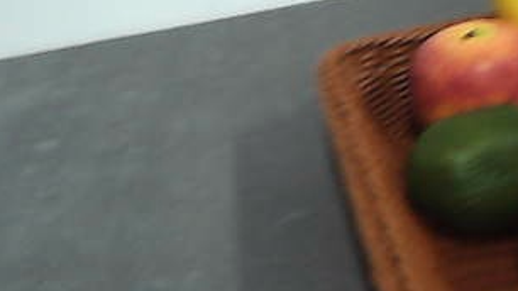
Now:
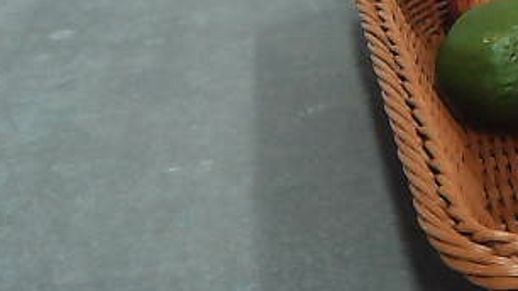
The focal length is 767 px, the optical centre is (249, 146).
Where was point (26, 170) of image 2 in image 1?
[17, 288]
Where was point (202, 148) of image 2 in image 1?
[187, 259]
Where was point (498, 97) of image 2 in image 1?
[464, 208]
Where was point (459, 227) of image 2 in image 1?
out of view
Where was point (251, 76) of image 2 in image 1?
[231, 184]
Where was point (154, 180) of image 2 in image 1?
out of view
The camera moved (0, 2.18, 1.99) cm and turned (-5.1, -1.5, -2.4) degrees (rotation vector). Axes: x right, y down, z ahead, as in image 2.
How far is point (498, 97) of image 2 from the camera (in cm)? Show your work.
In image 1: (464, 208)
Lens distortion: small
Corrected for the turn = (464, 208) rotated by (5.1, 1.5, 2.4) degrees = (484, 149)
Disparity in y = 149 - 97 = 52 px
Pixels from centre = 149 - 146 = 3 px
Depth = (focal length * move down - pixels from centre * move ahead) / disparity = (767 * 2.18 - 3 * 1.99) / 52 = (1672.06 - 5.97) / 52 = 1666.09 / 52 = 32.0 cm
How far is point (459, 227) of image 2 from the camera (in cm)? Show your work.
In image 1: out of view, so can't triangulate
Estimated depth: about 21.8 cm
